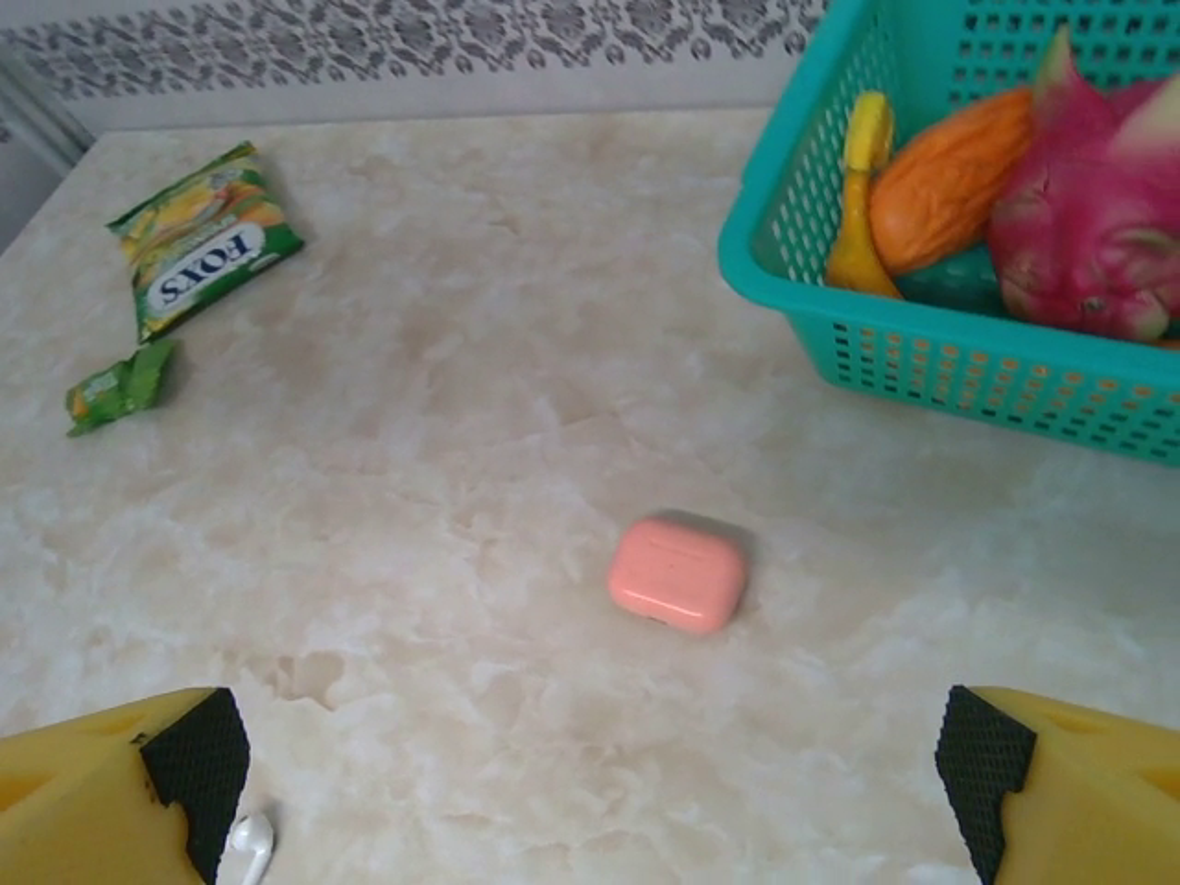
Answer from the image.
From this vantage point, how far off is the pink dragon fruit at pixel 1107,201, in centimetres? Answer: Depth: 27.2 centimetres.
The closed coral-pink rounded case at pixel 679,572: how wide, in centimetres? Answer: 5.8 centimetres
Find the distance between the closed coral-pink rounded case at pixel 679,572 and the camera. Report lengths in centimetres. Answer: Depth: 31.9 centimetres.
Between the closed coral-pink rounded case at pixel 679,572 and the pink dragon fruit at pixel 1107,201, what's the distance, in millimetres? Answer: 221 millimetres
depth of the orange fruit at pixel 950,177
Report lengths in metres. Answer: Roughly 0.339 metres from the viewpoint.
